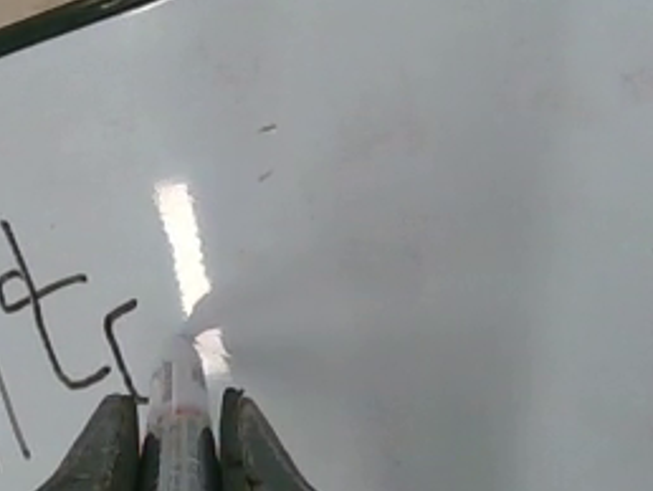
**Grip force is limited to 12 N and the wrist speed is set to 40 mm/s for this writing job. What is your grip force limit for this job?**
12 N

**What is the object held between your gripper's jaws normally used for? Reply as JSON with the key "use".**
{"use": "writing or drawing"}

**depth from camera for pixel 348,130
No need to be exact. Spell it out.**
twenty-one centimetres

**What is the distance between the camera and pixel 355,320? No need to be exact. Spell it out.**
twenty-two centimetres

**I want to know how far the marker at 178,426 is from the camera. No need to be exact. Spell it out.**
fourteen centimetres

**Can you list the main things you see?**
Whiteboard, marker, gripper jaws, dark handwriting, light reflection

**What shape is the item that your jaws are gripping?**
It is a slim, straight cylinder.

